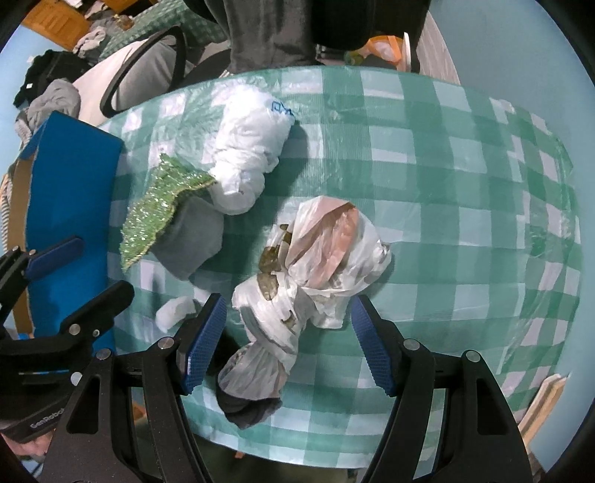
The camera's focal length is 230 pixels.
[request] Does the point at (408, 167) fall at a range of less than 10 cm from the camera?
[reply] No.
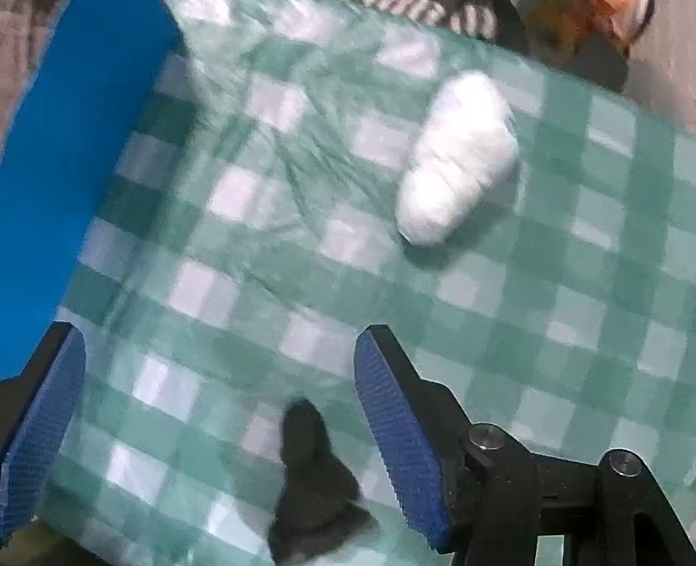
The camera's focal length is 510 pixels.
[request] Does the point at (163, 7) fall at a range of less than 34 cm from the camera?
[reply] Yes.
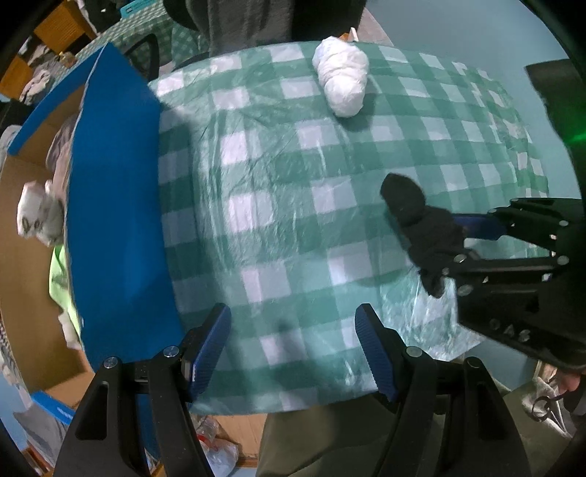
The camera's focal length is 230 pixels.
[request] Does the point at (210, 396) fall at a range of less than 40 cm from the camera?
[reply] Yes.
